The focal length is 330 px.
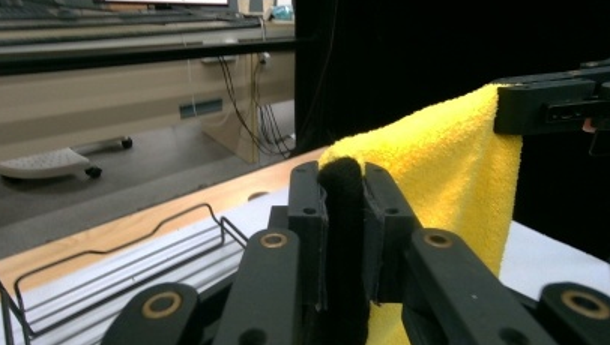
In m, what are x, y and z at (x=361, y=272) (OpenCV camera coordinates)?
(0.016, 0.028, 0.090)

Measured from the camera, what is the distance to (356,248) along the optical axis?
0.090 meters

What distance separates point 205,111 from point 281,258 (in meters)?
1.575

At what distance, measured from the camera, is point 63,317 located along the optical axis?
316 mm

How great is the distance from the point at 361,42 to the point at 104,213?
136.2 centimetres

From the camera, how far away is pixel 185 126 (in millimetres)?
2256

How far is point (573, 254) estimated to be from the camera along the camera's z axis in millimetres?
449

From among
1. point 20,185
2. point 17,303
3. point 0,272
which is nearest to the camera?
point 17,303

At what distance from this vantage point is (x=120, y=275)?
367 millimetres

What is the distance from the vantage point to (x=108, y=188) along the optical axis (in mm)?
1565

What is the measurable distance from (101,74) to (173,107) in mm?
303

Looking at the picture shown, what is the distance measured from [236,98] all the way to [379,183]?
1588 millimetres

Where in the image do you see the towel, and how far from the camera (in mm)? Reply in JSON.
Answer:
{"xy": [449, 177], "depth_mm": 149}

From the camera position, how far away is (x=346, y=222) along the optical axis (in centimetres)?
8.9

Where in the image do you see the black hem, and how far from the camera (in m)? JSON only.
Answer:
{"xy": [343, 216], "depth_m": 0.089}

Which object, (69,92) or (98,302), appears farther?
(69,92)

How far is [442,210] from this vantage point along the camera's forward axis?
154 millimetres

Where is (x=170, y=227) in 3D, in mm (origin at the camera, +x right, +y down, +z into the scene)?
(-191, 78, 463)

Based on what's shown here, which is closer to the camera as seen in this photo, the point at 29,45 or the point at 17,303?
the point at 17,303
